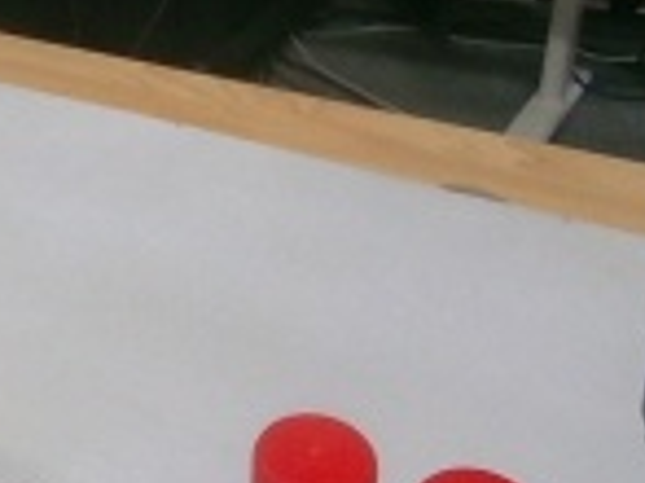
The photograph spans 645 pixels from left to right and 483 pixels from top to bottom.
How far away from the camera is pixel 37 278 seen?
402mm

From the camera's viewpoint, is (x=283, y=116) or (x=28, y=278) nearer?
(x=28, y=278)

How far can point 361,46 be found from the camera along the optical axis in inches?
82.73

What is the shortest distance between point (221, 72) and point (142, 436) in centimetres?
155.2

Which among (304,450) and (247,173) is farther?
(247,173)

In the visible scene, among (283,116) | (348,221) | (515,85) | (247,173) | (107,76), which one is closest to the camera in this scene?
(348,221)

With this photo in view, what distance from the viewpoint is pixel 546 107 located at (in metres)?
1.792

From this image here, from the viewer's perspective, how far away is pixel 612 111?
184.6 cm

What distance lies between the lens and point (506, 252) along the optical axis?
433 millimetres

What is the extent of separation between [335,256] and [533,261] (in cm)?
8.0

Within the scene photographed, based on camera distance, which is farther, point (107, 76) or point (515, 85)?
point (515, 85)

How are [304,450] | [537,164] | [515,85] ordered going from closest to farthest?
[304,450], [537,164], [515,85]

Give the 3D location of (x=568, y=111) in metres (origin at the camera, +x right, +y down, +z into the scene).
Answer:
(0.421, -0.234, 1.840)

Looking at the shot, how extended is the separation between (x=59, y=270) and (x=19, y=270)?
0.018m

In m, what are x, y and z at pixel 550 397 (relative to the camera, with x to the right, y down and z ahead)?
(0.075, 0.053, 0.363)

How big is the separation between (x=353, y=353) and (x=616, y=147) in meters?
1.457

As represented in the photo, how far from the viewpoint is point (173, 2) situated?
5.548 ft

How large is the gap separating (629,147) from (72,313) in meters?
1.495

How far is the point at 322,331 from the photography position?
0.384 meters

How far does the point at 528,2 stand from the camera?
7.508ft

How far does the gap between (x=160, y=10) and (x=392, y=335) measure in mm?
1431

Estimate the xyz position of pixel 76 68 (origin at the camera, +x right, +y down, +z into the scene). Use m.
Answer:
(-0.163, -0.116, 0.620)

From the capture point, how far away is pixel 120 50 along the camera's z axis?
5.828 ft
